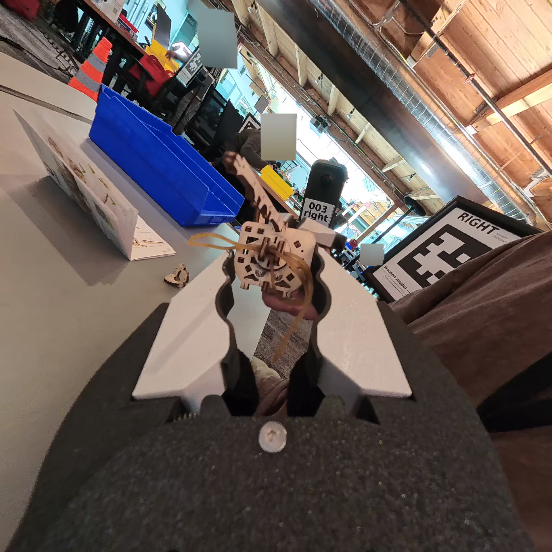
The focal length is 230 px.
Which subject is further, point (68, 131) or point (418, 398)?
point (68, 131)

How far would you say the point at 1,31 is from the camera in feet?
6.916

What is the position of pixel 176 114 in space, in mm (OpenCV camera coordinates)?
(-1206, -1963, 2811)

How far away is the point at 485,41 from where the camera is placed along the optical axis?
261.2 centimetres

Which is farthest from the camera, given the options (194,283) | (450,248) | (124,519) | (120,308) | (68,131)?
(450,248)

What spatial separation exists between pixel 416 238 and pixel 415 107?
353.9 centimetres

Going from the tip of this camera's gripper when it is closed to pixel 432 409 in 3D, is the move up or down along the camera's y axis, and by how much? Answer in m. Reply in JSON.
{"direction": "down", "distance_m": 0.048}

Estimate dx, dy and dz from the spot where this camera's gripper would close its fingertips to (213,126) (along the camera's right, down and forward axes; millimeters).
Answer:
(-841, -1981, 2948)

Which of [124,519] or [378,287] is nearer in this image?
[124,519]

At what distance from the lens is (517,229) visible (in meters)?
0.475

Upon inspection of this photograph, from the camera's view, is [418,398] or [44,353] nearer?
[418,398]

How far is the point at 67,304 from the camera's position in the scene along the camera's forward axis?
0.210m

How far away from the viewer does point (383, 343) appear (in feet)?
0.249

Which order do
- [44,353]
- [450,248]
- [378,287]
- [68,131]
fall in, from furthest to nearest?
[378,287] → [450,248] → [68,131] → [44,353]

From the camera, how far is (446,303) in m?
0.305

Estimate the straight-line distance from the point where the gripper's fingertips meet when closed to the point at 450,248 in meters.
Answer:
0.581

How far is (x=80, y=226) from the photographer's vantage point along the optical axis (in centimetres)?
28.7

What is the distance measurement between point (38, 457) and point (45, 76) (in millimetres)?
804

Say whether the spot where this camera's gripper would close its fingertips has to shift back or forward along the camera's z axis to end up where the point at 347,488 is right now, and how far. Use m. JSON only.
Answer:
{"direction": "back", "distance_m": 0.110}

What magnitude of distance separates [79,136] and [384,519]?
2.131ft

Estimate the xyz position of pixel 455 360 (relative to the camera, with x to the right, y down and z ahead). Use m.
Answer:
(0.176, 0.083, 0.227)

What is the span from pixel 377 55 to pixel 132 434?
4.230 metres

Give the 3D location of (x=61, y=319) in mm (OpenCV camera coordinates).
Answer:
(-183, 37, 198)

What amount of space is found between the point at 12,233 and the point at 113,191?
0.314 feet

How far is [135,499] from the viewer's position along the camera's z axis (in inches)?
1.63

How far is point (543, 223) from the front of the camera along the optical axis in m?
3.297

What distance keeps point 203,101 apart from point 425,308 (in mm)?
3590
